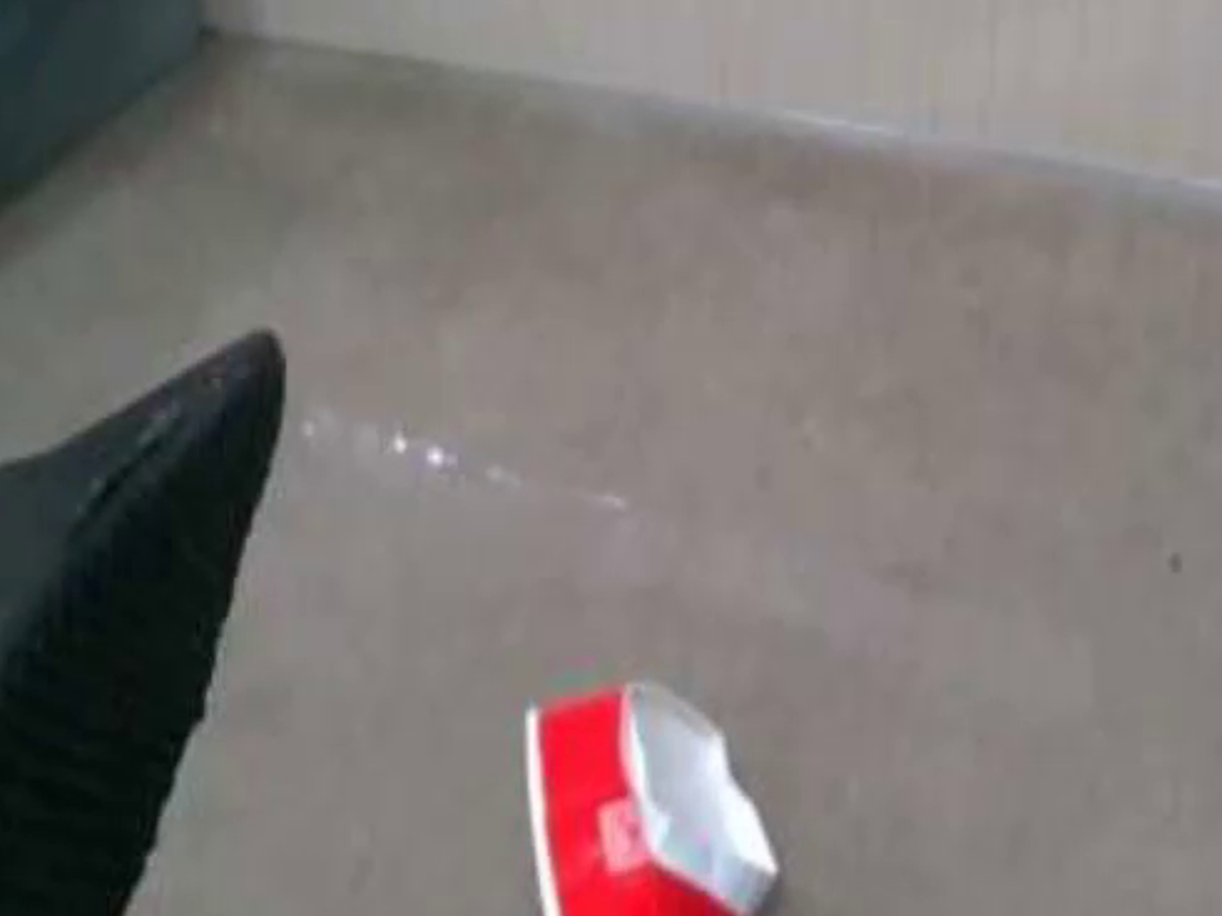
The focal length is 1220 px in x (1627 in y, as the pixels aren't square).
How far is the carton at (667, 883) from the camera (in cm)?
54.4
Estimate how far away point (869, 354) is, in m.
0.866
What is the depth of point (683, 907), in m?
0.527
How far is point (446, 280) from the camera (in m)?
0.935
